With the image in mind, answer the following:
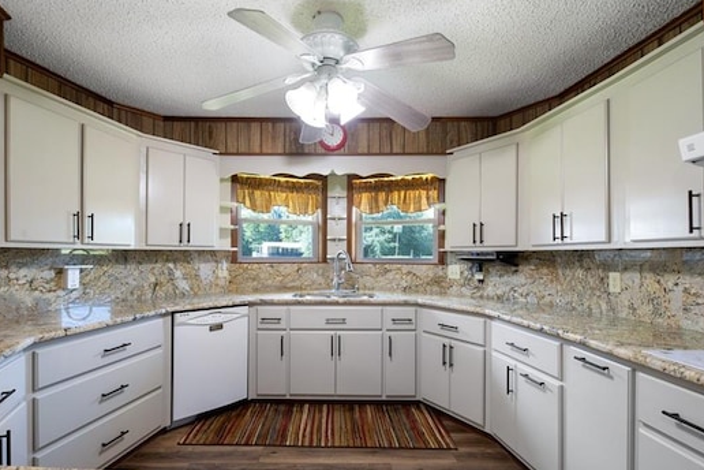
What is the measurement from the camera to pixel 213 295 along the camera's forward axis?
315 centimetres

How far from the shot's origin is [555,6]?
6.08 ft

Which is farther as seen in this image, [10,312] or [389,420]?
[389,420]

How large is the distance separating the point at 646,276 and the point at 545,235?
1.84ft

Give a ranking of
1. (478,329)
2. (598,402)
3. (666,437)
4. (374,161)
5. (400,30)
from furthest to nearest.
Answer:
(374,161) → (478,329) → (400,30) → (598,402) → (666,437)

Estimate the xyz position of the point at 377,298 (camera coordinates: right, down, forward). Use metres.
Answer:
(0.20, 0.52, 2.97)

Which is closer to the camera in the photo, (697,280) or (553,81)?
(697,280)

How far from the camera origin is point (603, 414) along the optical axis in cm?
156

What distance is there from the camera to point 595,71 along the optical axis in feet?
8.16

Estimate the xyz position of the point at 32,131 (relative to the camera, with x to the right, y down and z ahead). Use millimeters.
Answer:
(-1728, -553, 1900)

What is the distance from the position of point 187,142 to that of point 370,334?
91.7 inches

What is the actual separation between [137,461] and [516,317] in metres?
2.43

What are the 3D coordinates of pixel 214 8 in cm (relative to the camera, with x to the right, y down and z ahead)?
(-68, -111, 180)

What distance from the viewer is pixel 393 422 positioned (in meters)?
2.61

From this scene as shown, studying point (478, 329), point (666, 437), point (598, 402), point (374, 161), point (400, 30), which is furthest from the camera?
point (374, 161)

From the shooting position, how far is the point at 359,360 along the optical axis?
2909 millimetres

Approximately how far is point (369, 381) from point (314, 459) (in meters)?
0.85

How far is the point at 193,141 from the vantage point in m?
3.25

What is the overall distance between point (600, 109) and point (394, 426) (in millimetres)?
2331

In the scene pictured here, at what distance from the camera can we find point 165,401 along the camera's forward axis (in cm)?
244

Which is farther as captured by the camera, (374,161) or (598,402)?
(374,161)

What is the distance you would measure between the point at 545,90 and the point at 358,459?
285 cm

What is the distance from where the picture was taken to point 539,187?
8.28 feet
